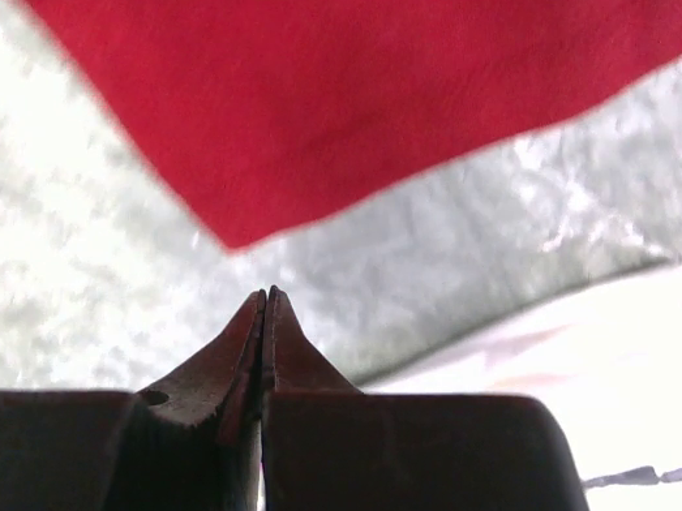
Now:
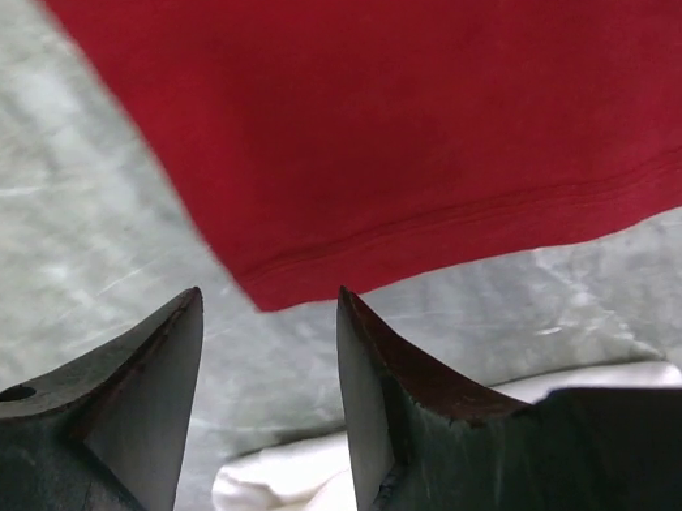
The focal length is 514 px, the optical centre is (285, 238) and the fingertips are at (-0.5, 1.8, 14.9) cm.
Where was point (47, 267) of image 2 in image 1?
[4, 234]
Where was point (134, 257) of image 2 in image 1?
[92, 208]
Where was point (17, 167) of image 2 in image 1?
out of view
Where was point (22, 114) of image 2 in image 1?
out of view
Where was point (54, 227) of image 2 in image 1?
[0, 184]
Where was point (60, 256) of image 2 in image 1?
[15, 218]
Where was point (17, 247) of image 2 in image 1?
out of view
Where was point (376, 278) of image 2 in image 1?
[343, 199]
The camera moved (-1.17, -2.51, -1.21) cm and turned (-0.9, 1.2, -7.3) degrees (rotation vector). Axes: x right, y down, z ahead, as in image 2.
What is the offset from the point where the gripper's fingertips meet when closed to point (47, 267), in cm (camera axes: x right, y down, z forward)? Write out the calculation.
Same point in image 1: (4, 234)
Lens distortion: small
With the camera's turn undone = (4, 234) rotated by (0.9, -1.2, 7.3) degrees = (-7, 189)
Shift in y = 189 - 267 = -78 px
Pixels from centre = 189 - 238 = -49 px
Depth = (focal length × move down - pixels from centre × move ahead) / shift = (514 × (-2.51) - (-49) × (-1.21)) / (-78) = (-1290.14 - 59.29) / (-78) = -1349.43 / (-78) = 17.3 cm
Right of the camera = (x - centre x) × depth / focal length = (47 - 285) × 17.3 / 514 = -8.0 cm
Down from the camera = (y - centre y) × depth / focal length = (267 - 238) × 17.3 / 514 = 1.0 cm
From the fingertips = (right, down, depth) - fingertips = (-8.0, 1.0, 17.3) - (-0.5, 1.8, 14.9) = (-7.5, -0.8, 2.4) cm
Between the fingers? no
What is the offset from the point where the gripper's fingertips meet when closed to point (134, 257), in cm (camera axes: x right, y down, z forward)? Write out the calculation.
Same point in image 1: (92, 208)
Lens distortion: small
With the camera's turn undone = (92, 208) rotated by (0.9, -1.2, 7.3) degrees = (85, 174)
Shift in y = 174 - 257 = -83 px
Pixels from centre = 174 - 238 = -64 px
Depth = (focal length × move down - pixels from centre × move ahead) / shift = (514 × (-2.51) - (-64) × (-1.21)) / (-83) = (-1290.14 - 77.44) / (-83) = -1367.58 / (-83) = 16.5 cm
Right of the camera = (x - centre x) × depth / focal length = (134 - 285) × 16.5 / 514 = -4.8 cm
Down from the camera = (y - centre y) × depth / focal length = (257 - 238) × 16.5 / 514 = 0.6 cm
From the fingertips = (right, down, depth) - fingertips = (-4.8, 0.6, 16.5) - (-0.5, 1.8, 14.9) = (-4.3, -1.2, 1.6) cm
Between the fingers? no
